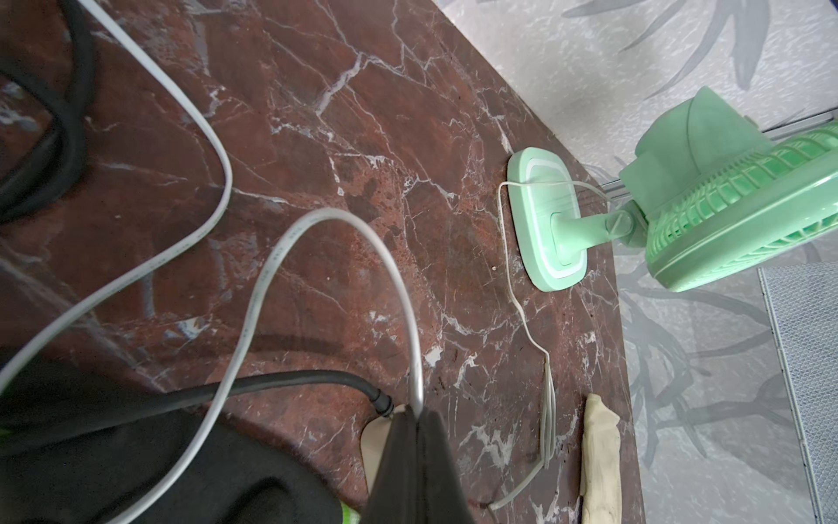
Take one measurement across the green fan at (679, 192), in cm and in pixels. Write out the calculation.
Physical span: about 17.0 cm
Edges: (655, 121), (711, 281)
Span in the image = sqrt((711 - 655)^2 + (281 - 121)^2) = 170 px
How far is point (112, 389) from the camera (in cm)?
12.4
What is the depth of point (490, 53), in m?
0.434
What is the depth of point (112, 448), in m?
0.115
